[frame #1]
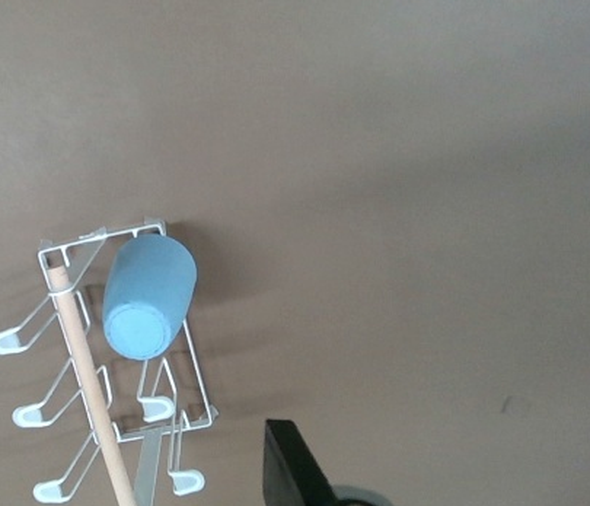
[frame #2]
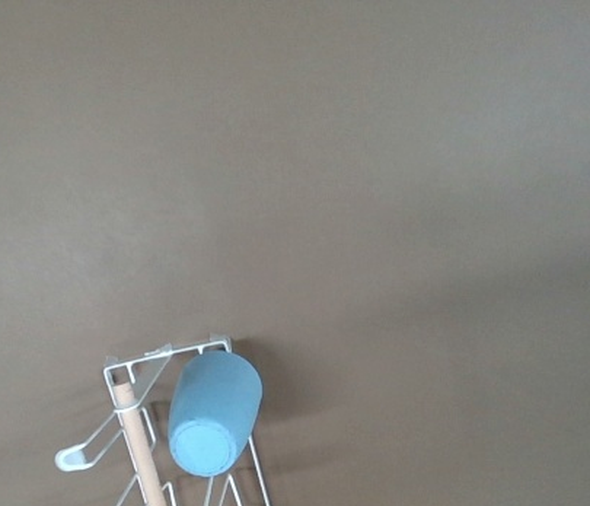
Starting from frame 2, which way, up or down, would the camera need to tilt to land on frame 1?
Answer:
down
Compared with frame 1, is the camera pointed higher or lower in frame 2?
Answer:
higher
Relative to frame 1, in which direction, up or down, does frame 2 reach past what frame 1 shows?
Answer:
up
